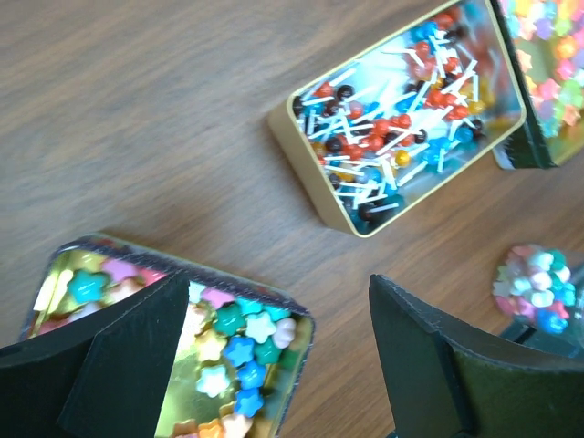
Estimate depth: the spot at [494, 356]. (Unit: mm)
That's 67 millimeters.

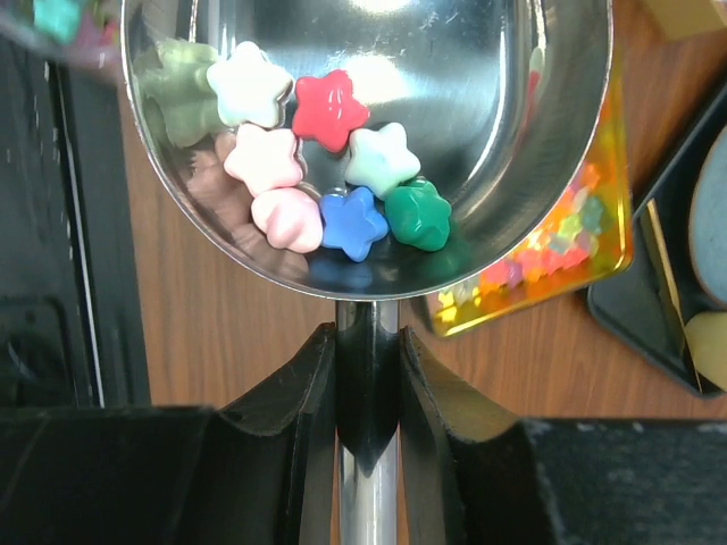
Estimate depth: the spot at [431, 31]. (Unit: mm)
That's 122 millimeters.

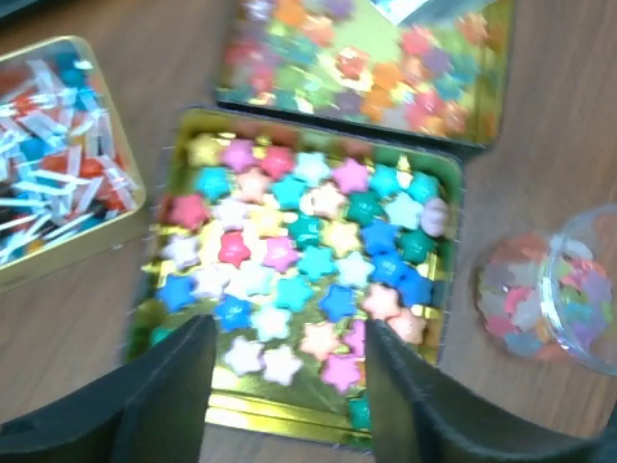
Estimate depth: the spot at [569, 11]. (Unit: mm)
That's 369 millimeters.

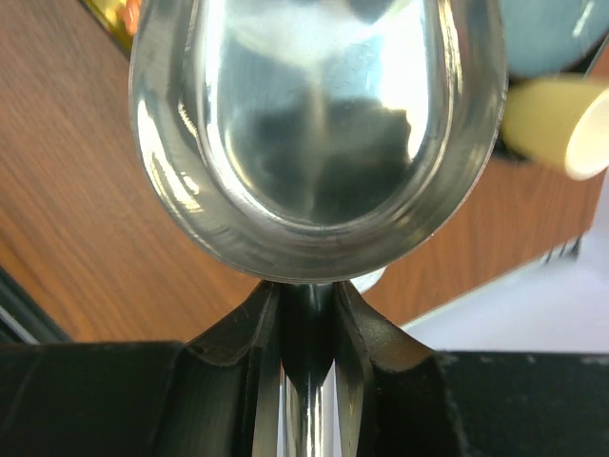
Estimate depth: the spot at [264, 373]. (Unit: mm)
That's 79 millimeters.

